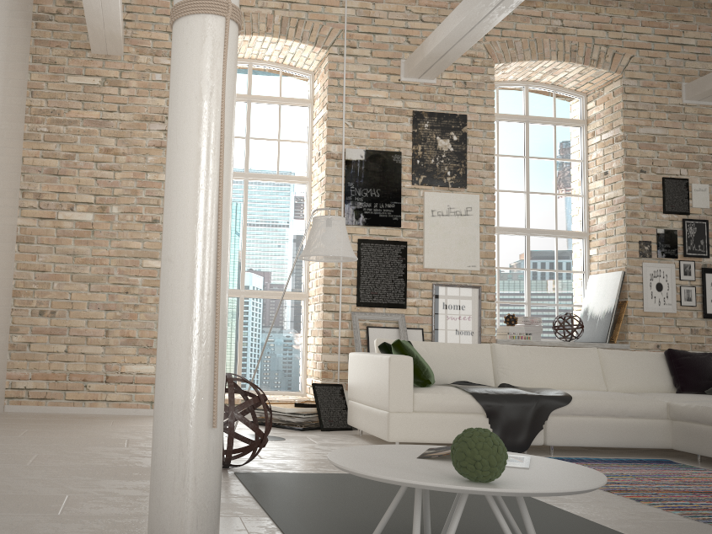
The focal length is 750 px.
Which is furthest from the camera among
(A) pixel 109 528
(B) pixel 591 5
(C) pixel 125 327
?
(B) pixel 591 5

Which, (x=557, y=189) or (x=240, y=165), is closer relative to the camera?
(x=240, y=165)

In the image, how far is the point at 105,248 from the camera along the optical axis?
22.7 ft

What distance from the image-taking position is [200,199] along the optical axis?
247cm

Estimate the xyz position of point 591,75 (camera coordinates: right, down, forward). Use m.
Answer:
(2.54, -2.11, 8.75)

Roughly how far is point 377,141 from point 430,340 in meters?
2.07

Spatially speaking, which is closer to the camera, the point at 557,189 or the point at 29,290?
the point at 29,290

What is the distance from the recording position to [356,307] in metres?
7.55

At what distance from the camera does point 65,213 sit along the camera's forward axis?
269 inches

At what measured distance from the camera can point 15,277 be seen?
666 centimetres

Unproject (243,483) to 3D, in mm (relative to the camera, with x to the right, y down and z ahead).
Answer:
(-575, 1114, 3852)

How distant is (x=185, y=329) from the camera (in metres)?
2.42

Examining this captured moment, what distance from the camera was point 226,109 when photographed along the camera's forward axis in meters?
2.55

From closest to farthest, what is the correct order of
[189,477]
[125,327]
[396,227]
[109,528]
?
[189,477]
[109,528]
[125,327]
[396,227]

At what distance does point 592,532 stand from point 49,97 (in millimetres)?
5965

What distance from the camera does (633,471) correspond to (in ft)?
17.0

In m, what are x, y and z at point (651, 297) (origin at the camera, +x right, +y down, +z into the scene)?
(3.02, 0.31, 8.44)

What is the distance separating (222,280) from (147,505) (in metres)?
1.31

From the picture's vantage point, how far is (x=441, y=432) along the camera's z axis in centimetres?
545

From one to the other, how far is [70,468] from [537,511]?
7.83 feet

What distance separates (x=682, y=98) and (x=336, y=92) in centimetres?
383

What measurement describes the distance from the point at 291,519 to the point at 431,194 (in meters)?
5.15

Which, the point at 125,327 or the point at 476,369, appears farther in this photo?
the point at 125,327
